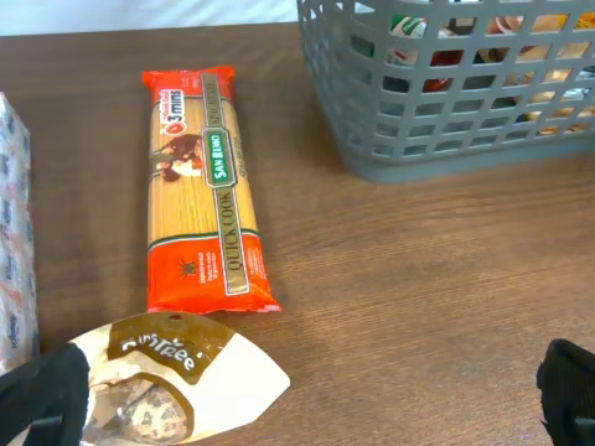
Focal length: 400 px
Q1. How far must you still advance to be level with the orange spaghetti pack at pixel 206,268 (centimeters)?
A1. Something like 17.4 centimeters.

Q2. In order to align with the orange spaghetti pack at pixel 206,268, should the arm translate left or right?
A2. Pretty sure it's left.

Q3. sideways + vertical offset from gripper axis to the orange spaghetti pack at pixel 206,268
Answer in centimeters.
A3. You'd move 9.3 centimeters to the left and 8.3 centimeters down.

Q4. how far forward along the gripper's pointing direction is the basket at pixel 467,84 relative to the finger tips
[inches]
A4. About 10.3 inches, forward only.

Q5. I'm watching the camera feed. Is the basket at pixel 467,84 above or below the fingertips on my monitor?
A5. The basket at pixel 467,84 appears above the fingertips in the shot.

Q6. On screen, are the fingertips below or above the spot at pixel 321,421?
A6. The fingertips appear above the spot at pixel 321,421 in the photo.

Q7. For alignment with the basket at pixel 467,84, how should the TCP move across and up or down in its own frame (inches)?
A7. To center the basket at pixel 467,84 on the tool axis, the gripper moves 4.1 inches to the right and 1.2 inches up.

